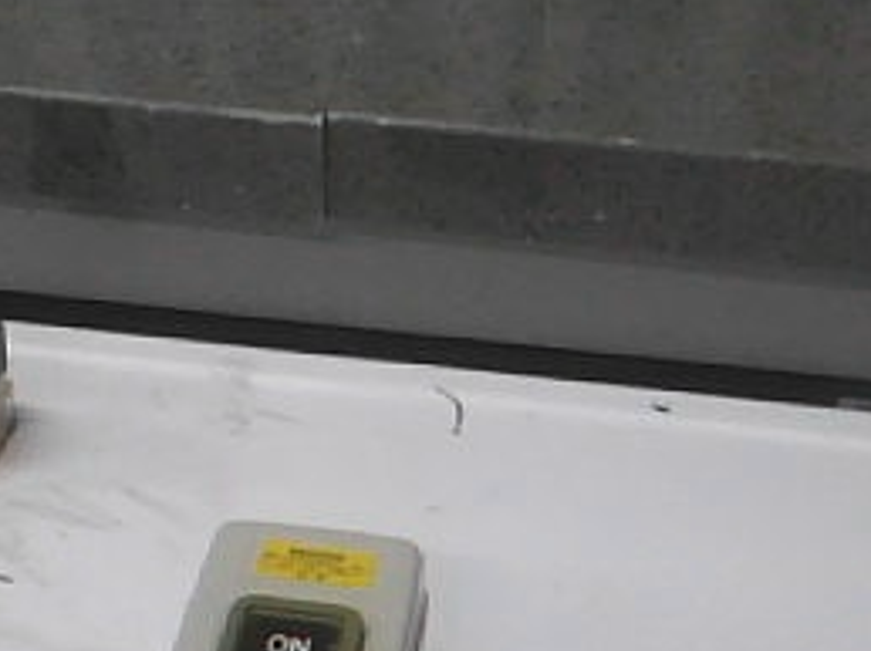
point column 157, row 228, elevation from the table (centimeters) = 4
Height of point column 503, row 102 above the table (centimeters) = 9
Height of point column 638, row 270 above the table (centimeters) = 4
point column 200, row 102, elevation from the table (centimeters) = 9
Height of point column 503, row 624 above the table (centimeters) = 0
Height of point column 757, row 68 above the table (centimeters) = 9
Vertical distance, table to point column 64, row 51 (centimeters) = 9
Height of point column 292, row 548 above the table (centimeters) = 5
